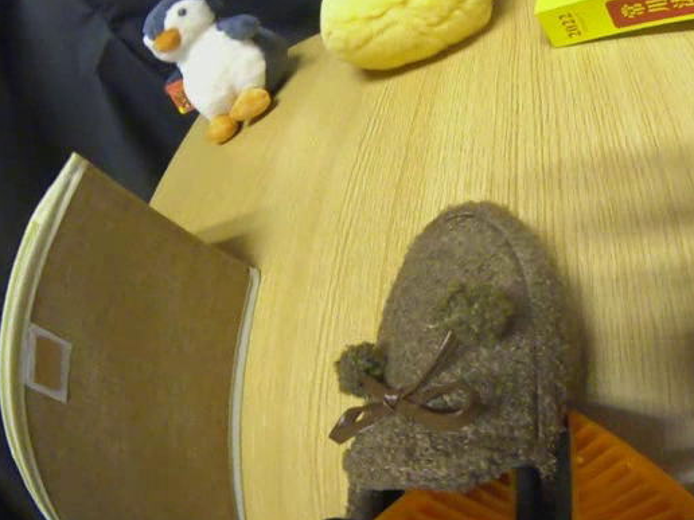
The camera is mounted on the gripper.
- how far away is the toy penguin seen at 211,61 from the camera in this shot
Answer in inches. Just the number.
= 18.5
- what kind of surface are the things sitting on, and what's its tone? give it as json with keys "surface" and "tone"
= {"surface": "wood-grain table", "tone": "light"}
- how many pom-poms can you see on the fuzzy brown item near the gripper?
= there are two pom-poms on it.
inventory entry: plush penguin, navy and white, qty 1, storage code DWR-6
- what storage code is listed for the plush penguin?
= the storage code listed for the plush penguin is DWR-6.
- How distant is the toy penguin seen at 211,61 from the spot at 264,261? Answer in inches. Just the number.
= 12.0
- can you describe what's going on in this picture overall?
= an orange and black gripper is at a fuzzy brown slipper-like item with a bow, over a light wood-grain table. a plush penguin, a lumpy yellow object and a yellow and red box or book sit toward the far side, and a brown fabric-looking item with pale edges stands on the left. dark cloth fills the background beyond the table.
